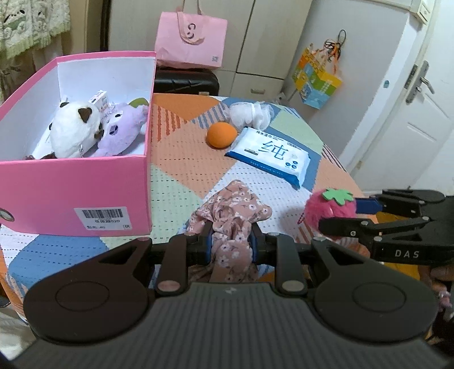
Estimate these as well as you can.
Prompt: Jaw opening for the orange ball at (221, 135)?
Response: roughly 0.043 m

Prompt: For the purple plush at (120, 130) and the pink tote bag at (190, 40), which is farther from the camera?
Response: the pink tote bag

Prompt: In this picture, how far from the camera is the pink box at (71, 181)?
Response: roughly 0.123 m

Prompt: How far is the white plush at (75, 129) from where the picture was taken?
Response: roughly 0.204 m

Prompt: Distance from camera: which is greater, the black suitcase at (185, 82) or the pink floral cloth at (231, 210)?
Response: the black suitcase

